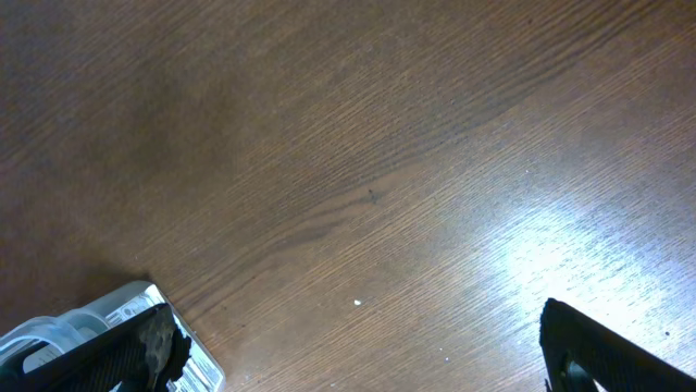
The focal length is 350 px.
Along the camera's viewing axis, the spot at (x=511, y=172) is 0.262m out.
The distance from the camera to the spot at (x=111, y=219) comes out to 0.268m.
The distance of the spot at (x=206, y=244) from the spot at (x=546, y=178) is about 0.262m.
